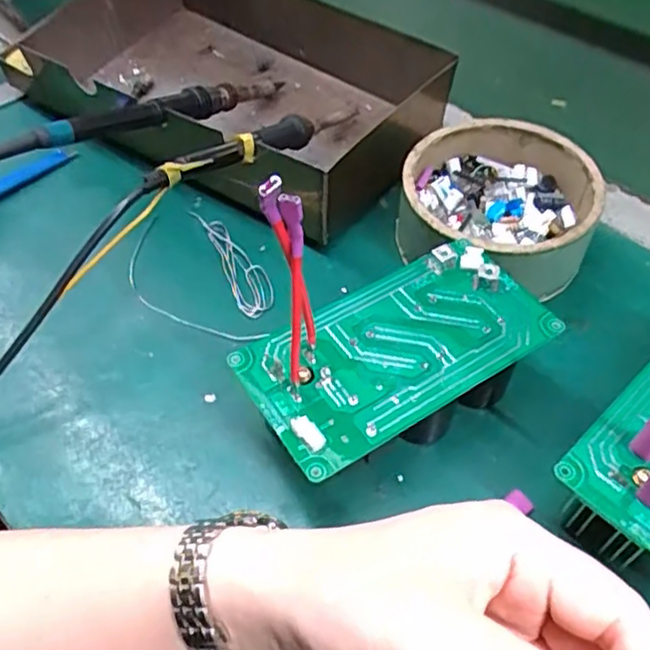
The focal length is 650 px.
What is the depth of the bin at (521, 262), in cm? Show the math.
Opposite edges: (402, 168), (597, 224)
True size ~ 13.0 cm
Size in pixels = sqrt((597 - 402)**2 + (224 - 168)**2) = 203 px
Depth = focal length * true size / size in pixels = 650 * 13.0 / 203 = 41.6 cm
